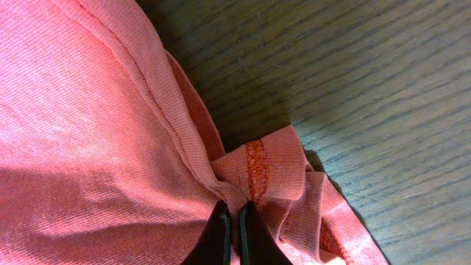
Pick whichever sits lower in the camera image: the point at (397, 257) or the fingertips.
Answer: The point at (397, 257).
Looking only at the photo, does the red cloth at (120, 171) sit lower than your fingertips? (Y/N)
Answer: N.
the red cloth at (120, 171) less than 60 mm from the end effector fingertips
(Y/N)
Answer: Y.
